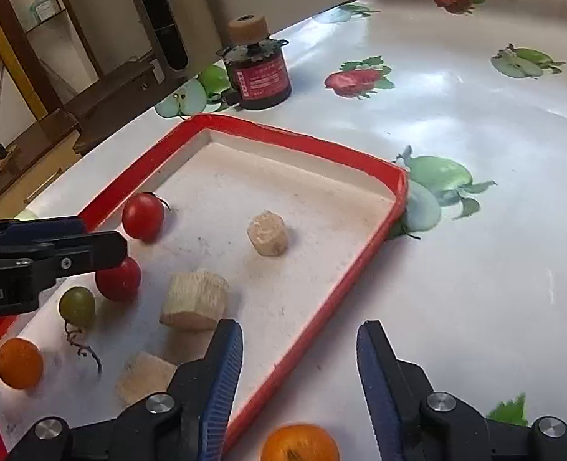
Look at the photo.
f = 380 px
### How far is the spot at pixel [473, 318] from the green grape seen at [76, 303]? Report lengths in metres. Number only.
0.243

### Depth reading at the red tray seen at [323, 312]? Report lengths in metres. Number only.
0.180

### How do the spot at pixel [290, 288] and the spot at pixel [428, 309] compare, which is closer to the camera?
spot at pixel [428, 309]

### What distance separates the spot at pixel [145, 206] from the red tray seen at [323, 312]? Report lengths in metres. Number only.
0.157

### What is the range offset of the spot at pixel [145, 206] behind the green grape seen at [76, 303]? Report lengths in metres. Number only.
0.040

### How far does the spot at pixel [524, 164] lie from the point of view of this shot? Report lengths in metres. Number only.
0.242

### What's the distance from my viewpoint to the spot at pixel [177, 343]? Report lengths in metres. Number only.
0.215

